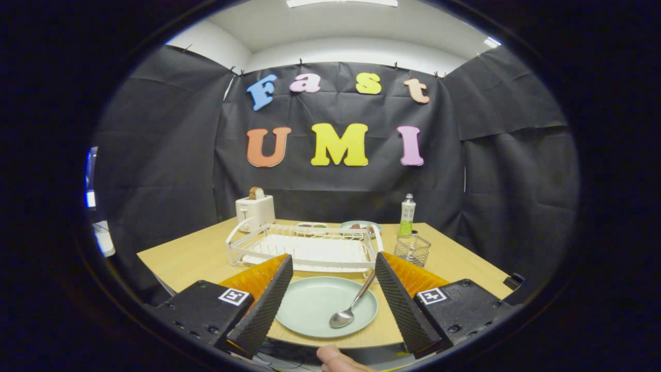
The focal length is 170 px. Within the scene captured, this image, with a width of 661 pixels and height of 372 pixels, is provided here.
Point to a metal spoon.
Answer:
[347, 314]

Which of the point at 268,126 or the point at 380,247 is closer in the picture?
the point at 380,247

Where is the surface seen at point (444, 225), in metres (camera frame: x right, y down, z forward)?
(0.756, 0.276, 0.947)

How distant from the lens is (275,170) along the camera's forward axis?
99.1 cm

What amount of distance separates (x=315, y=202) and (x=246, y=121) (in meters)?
0.819

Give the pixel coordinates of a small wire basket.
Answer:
[412,249]

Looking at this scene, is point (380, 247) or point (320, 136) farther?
point (320, 136)

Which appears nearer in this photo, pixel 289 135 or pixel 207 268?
pixel 207 268

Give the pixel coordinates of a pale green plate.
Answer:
[315,310]

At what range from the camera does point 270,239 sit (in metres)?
0.560

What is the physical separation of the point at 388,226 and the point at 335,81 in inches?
45.75

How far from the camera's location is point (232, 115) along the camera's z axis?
0.916m

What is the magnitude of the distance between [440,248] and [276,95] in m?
1.390

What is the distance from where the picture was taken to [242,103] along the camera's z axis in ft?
3.066

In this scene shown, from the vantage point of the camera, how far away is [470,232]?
79.4 cm

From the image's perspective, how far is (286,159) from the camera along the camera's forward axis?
3.243ft

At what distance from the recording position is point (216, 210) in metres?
0.972

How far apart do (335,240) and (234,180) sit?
2.690 ft

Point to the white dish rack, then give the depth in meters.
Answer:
(304,248), 0.518 meters

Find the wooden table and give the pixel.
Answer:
(196,258)

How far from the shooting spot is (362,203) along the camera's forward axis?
0.984m

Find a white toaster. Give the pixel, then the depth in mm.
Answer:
(255, 211), 636 mm

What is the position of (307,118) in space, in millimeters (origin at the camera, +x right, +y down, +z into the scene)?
(-182, -534, 971)
